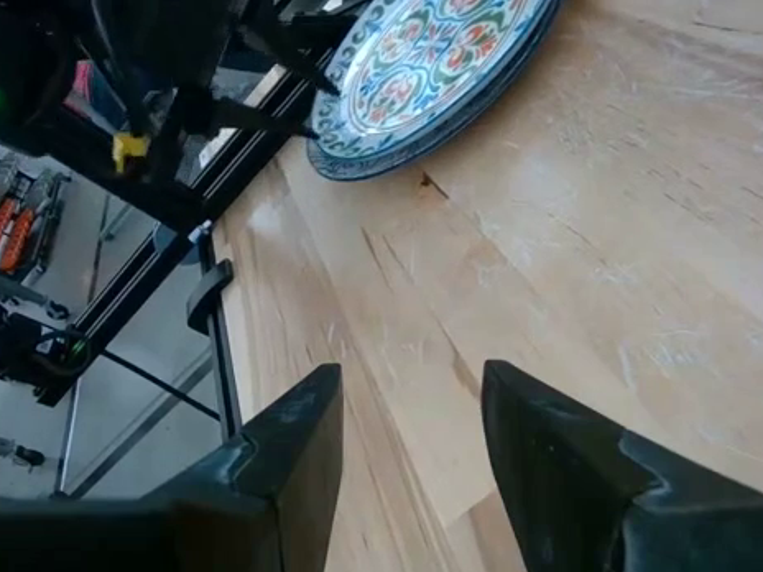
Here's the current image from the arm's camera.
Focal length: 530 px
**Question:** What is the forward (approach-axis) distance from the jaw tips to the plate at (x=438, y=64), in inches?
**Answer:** Approximately 11 inches.

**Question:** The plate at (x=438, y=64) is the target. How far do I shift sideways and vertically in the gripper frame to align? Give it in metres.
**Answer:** 0.03 metres to the right / 0.07 metres up.

